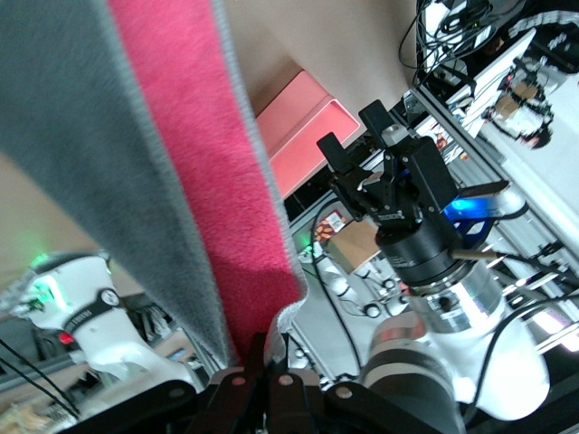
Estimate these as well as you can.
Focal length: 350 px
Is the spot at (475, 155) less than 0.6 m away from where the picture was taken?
no
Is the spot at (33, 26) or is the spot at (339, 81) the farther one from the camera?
Comparing the spot at (339, 81) and the spot at (33, 26), the more distant object is the spot at (339, 81).
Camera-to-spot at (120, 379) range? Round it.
The spot at (120, 379) is at a depth of 0.76 m.
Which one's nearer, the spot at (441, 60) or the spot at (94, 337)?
Checking the spot at (441, 60) against the spot at (94, 337), the one with less depth is the spot at (94, 337).
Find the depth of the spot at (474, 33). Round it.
The z-distance from the camera to the spot at (474, 33) is 1.02 m.
